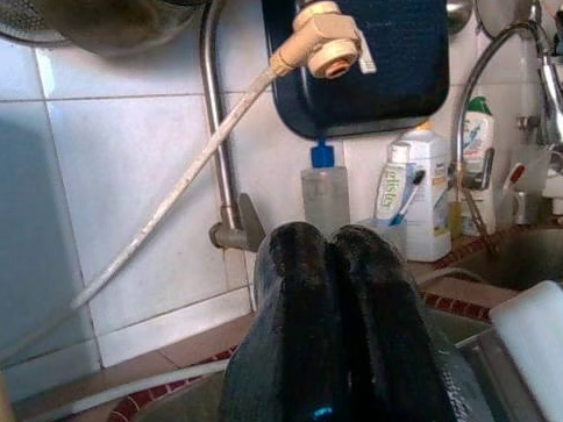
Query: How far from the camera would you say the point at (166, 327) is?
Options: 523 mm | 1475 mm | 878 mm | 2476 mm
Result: 523 mm
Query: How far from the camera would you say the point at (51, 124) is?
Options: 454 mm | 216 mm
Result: 454 mm
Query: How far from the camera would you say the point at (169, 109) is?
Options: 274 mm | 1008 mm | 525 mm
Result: 525 mm
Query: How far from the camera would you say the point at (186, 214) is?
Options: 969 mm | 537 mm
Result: 537 mm
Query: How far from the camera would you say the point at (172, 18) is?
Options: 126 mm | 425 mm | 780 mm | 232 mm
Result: 425 mm
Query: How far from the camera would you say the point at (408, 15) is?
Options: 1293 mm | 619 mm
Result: 619 mm
